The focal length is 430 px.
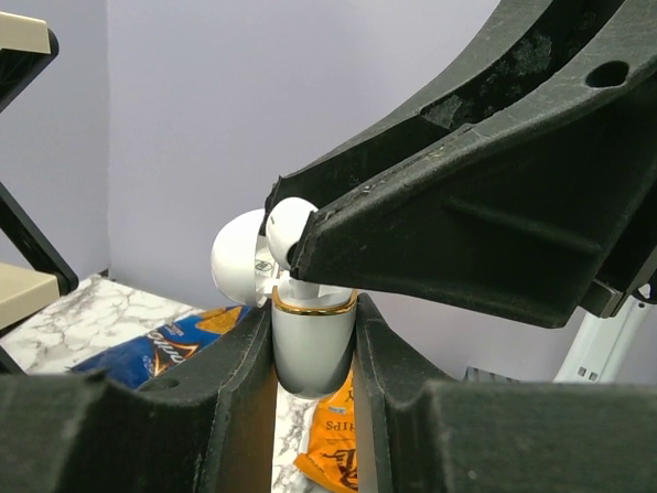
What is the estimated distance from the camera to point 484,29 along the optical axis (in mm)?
131

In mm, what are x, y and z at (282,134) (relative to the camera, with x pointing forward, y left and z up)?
(724, 76, 188)

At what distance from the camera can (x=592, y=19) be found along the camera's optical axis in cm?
12.4

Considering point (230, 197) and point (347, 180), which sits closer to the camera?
point (347, 180)

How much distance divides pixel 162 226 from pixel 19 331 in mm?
291

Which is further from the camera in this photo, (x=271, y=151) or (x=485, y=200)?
(x=271, y=151)

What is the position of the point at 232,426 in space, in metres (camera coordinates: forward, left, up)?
(0.068, 0.015, -0.028)

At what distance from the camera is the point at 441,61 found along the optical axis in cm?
62.7

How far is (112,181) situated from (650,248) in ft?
2.946

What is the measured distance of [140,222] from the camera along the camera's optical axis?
856 millimetres

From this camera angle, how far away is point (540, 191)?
0.349ft

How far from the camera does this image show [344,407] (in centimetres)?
58.7

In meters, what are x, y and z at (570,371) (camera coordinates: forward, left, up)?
(0.429, -0.245, -0.126)

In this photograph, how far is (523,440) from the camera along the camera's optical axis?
1.24 inches

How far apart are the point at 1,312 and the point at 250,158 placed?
0.483 meters

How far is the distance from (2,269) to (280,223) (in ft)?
1.282

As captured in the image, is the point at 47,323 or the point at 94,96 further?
the point at 94,96

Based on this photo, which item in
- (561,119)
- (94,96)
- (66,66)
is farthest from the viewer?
(94,96)

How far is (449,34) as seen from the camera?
2.017ft

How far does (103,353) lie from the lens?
60.6 centimetres

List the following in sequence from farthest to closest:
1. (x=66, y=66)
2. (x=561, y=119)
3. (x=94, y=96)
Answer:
(x=94, y=96)
(x=66, y=66)
(x=561, y=119)
